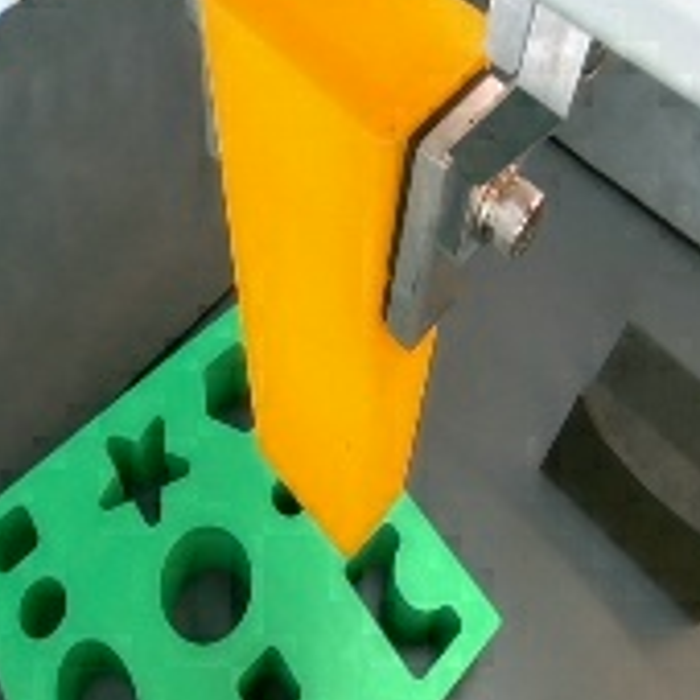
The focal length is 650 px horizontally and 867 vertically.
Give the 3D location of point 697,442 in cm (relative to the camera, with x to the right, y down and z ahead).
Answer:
(24.3, 4.9, 47.7)

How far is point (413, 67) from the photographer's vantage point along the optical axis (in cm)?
12.1

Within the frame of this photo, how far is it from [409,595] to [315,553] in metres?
0.06

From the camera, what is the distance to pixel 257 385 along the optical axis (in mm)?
220

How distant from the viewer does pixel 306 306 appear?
0.17 m

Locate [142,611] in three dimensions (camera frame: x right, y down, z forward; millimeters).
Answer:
(-116, 110, 351)

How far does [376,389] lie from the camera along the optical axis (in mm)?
173

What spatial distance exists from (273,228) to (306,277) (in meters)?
0.01

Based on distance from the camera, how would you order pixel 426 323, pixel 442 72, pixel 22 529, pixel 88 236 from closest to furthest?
pixel 442 72 < pixel 426 323 < pixel 22 529 < pixel 88 236

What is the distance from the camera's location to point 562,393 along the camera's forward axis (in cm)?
50.8

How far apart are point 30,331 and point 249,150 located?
0.34 meters

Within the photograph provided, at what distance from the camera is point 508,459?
1.567 feet

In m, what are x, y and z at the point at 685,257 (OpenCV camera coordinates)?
(0.288, -0.060, 0.585)

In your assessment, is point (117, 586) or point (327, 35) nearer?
point (327, 35)

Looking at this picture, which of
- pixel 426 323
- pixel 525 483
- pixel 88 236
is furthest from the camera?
pixel 525 483

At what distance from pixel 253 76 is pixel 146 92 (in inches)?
14.28

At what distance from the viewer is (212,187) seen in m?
0.51

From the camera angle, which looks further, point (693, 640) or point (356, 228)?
point (693, 640)

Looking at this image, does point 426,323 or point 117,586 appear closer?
point 426,323

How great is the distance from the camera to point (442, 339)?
520mm

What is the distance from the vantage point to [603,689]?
41.2 cm

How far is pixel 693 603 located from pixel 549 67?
1.340ft

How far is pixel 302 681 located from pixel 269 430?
158mm
